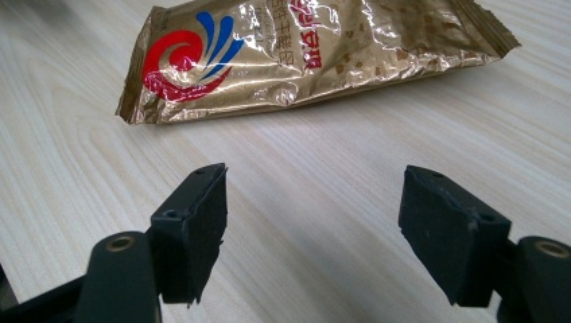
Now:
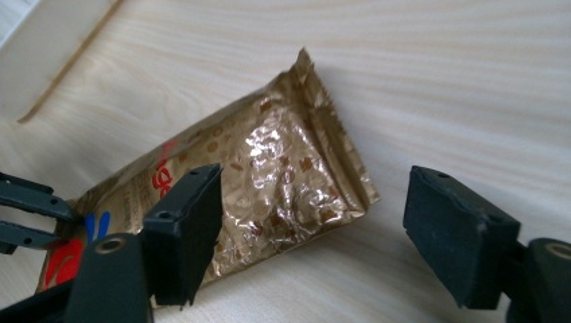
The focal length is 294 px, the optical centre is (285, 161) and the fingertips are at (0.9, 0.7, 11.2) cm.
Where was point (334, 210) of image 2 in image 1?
[475, 53]
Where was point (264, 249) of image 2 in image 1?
[403, 71]
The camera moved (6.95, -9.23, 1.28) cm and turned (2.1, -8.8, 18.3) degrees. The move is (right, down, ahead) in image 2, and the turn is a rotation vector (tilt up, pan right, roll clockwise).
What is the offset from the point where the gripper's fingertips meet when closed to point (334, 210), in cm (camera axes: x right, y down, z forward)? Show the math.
Match in image 1: (475, 53)
Lens distortion: small
Without the rotation = (475, 53) rotated by (-2.1, 8.8, -18.3) degrees = (493, -13)
Disparity in y = -13 - 210 = -223 px
Pixels from centre = -13 - 161 = -174 px
Depth = (focal length * move down - pixels from centre * move ahead) / disparity = (294 * (-9.23) - (-174) * 1.28) / (-223) = (-2713.62 - (-222.72)) / (-223) = -2490.9 / (-223) = 11.2 cm
Right of the camera = (x - centre x) * depth / focal length = (334 - 285) * 11.2 / 294 = 1.9 cm
Down from the camera = (y - centre y) * depth / focal length = (210 - 161) * 11.2 / 294 = 1.9 cm
Offset = (right, down, depth) - fingertips = (1.9, 1.9, 11.2) - (0.9, 0.7, 11.2) = (1.0, 1.2, 0.0) cm
Between the fingers? maybe
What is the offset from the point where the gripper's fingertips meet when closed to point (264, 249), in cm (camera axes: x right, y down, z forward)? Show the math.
Match in image 1: (403, 71)
Lens distortion: small
Without the rotation = (403, 71) rotated by (-2.1, 8.8, -18.3) degrees = (421, 35)
Disparity in y = 35 - 249 = -214 px
Pixels from centre = 35 - 161 = -126 px
Depth = (focal length * move down - pixels from centre * move ahead) / disparity = (294 * (-9.23) - (-126) * 1.28) / (-214) = (-2713.62 - (-161.28)) / (-214) = -2552.34 / (-214) = 11.9 cm
Right of the camera = (x - centre x) * depth / focal length = (264 - 285) * 11.9 / 294 = -0.8 cm
Down from the camera = (y - centre y) * depth / focal length = (249 - 161) * 11.9 / 294 = 3.6 cm
Offset = (right, down, depth) - fingertips = (-0.8, 3.6, 11.9) - (0.9, 0.7, 11.2) = (-1.7, 2.9, 0.7) cm
Between the fingers? no
